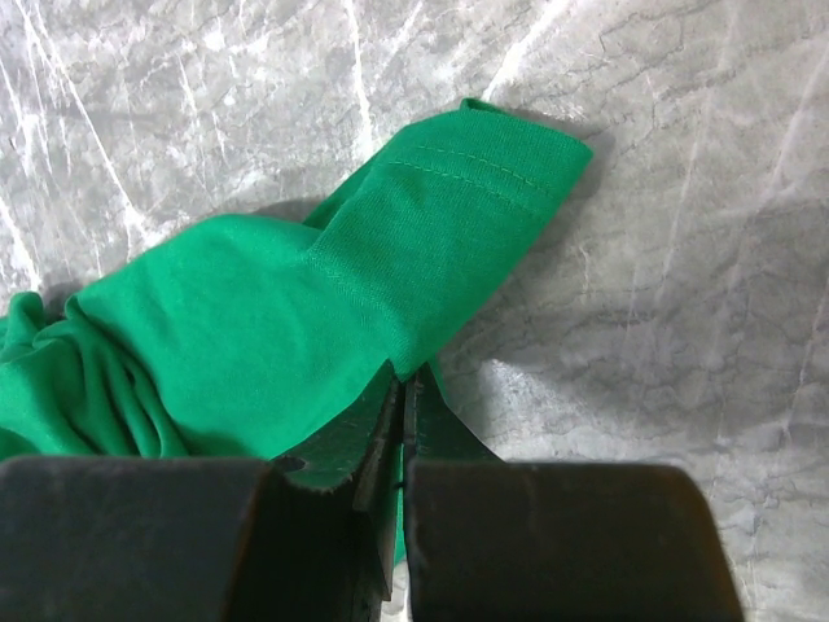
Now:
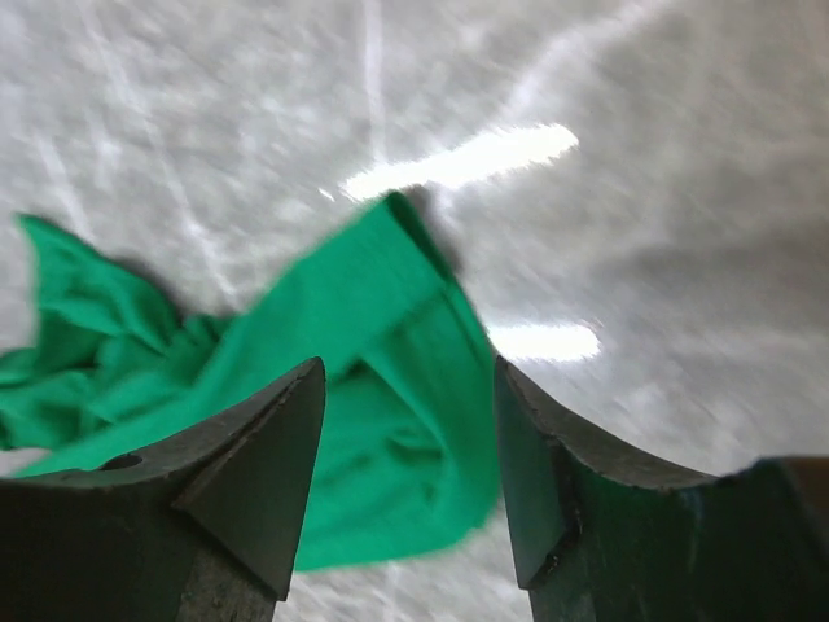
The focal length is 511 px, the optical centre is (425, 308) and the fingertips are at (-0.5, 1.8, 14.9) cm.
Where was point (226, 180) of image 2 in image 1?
[170, 152]
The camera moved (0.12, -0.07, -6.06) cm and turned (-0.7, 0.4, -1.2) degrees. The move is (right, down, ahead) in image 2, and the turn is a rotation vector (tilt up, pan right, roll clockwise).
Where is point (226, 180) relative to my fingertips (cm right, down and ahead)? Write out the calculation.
Match in image 1: (170, 152)
Lens distortion: small
With the camera's turn undone = (170, 152) rotated by (0.7, -0.4, 1.2) degrees = (168, 139)
Shift in x = 168 − 226 = -58 px
Pixels from centre = 168 − 425 = -257 px
Depth = (focal length × move right − pixels from centre × move ahead) ÷ shift = (511 × 0.12 − (-257) × (-6.06)) ÷ (-58) = (61.32 − 1557.42) ÷ (-58) = -1496.1 ÷ (-58) = 25.8 cm
Right of the camera = (x − centre x) × depth ÷ focal length = (226 − 425) × 25.8 ÷ 511 = -10.0 cm
Down from the camera = (y − centre y) × depth ÷ focal length = (180 − 308) × 25.8 ÷ 511 = -6.5 cm
Offset = (right, down, depth) − fingertips = (-10.0, -6.5, 25.8) − (-0.5, 1.8, 14.9) = (-9.5, -8.3, 10.9) cm
Would closing now pinch that exact spot? no
